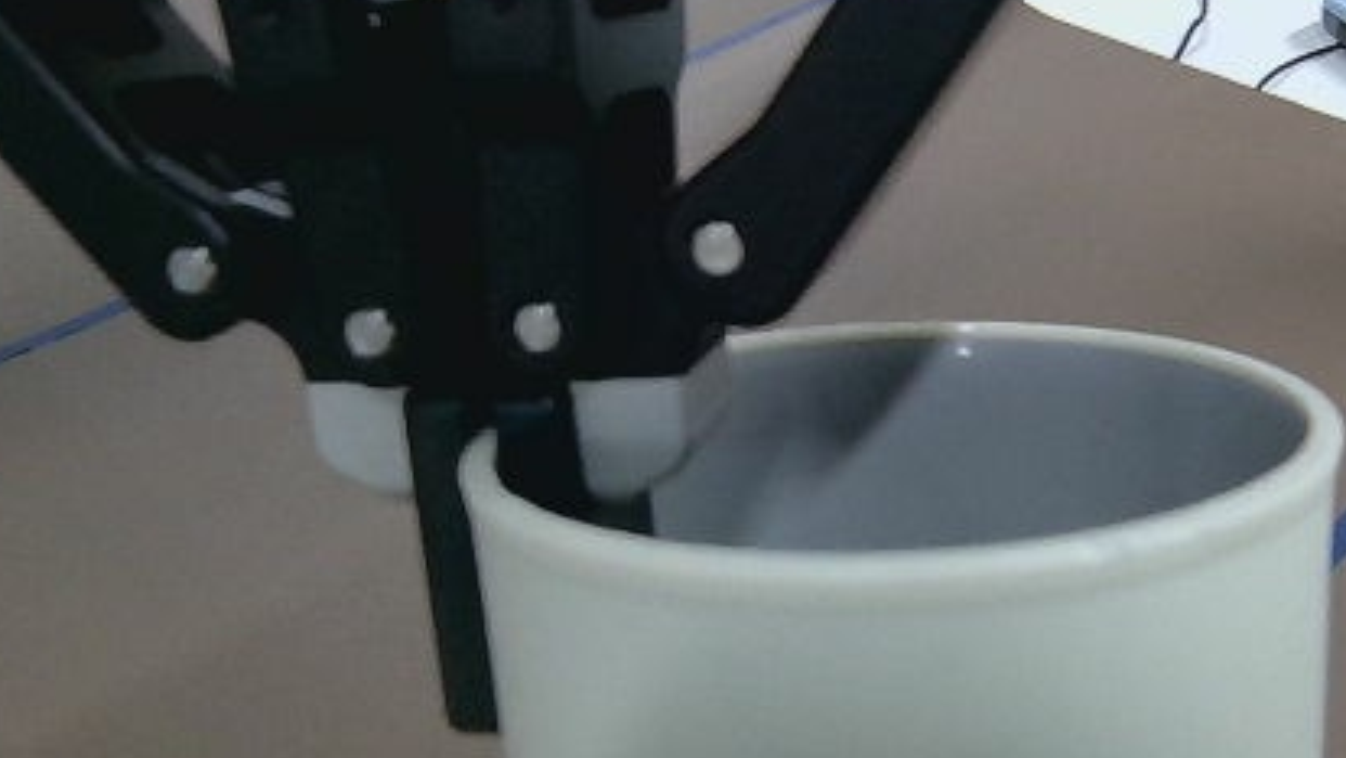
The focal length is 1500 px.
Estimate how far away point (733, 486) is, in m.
0.198
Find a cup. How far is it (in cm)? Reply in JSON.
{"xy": [918, 749], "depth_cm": 13.2}
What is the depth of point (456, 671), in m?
0.175
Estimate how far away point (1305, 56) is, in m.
0.939
